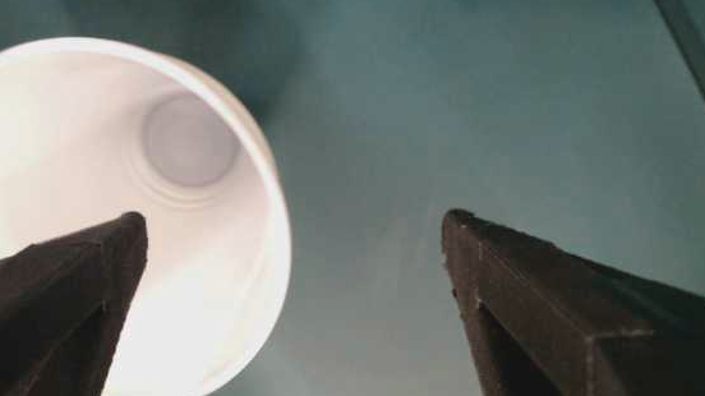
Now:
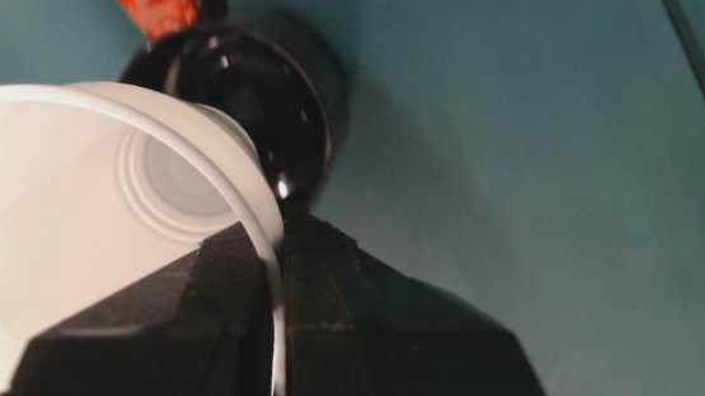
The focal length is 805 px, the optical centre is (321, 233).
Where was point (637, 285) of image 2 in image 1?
[513, 97]
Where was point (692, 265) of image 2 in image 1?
[586, 57]
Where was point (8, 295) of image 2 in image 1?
out of view
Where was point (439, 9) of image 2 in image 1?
out of view
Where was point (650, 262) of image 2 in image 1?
[526, 60]
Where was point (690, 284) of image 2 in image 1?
[586, 87]
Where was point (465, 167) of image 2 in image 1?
out of view
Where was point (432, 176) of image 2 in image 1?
out of view
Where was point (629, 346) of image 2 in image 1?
[513, 191]
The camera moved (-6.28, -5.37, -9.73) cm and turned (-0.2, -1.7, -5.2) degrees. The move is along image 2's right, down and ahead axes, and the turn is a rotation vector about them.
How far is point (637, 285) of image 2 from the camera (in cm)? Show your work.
Same point in image 1: (513, 97)
Lens distortion: small
Corrected for the turn = (513, 97) rotated by (0.2, 1.7, 5.2) degrees = (550, 112)
Disparity in y = 112 - 285 = -173 px
Pixels from centre = 112 - 233 = -121 px
Depth = (focal length * move down - pixels from centre * move ahead) / disparity = (805 * (-5.37) - (-121) * (-9.73)) / (-173) = (-4322.85 - 1177.33) / (-173) = -5500.18 / (-173) = 31.8 cm
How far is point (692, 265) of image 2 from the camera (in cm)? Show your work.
Same point in image 1: (586, 57)
Lens distortion: small
Corrected for the turn = (586, 57) rotated by (0.2, 1.7, 5.2) degrees = (628, 78)
Disparity in y = 78 - 265 = -187 px
Pixels from centre = 78 - 233 = -155 px
Depth = (focal length * move down - pixels from centre * move ahead) / disparity = (805 * (-5.37) - (-155) * (-9.73)) / (-187) = (-4322.85 - 1508.15) / (-187) = -5831 / (-187) = 31.2 cm
